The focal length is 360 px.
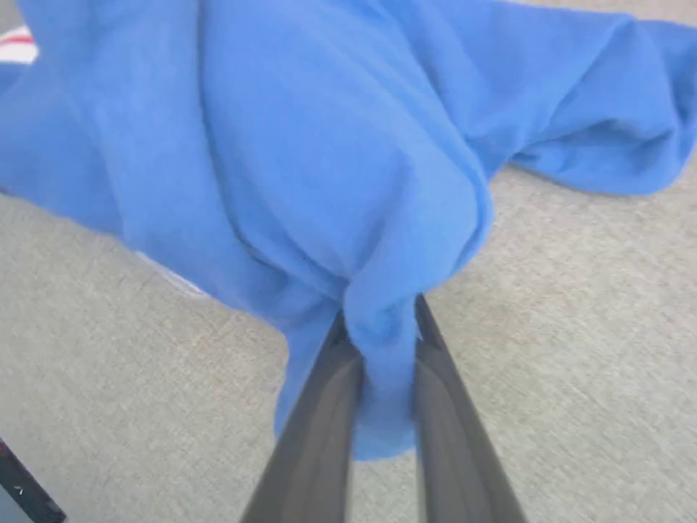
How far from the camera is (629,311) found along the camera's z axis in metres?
0.135

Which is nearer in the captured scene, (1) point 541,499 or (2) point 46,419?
(1) point 541,499

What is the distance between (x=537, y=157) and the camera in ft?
0.468

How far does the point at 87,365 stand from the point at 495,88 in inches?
8.23

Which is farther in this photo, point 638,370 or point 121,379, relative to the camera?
point 121,379

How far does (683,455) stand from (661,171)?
4.43 inches

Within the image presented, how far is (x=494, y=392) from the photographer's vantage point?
138 millimetres

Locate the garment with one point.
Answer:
(313, 160)

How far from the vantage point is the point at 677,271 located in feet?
0.443

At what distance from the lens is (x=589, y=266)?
0.456 ft

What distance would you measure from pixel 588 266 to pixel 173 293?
177 mm

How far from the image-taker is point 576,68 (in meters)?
0.126

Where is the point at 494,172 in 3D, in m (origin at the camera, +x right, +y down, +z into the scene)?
(0.060, -0.036, 0.141)

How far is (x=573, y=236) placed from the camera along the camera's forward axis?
0.141 m

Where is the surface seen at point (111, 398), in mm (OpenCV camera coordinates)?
(-104, 60, 162)

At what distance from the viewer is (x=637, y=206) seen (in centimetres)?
14.0

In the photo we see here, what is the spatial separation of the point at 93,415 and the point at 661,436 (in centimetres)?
23.7
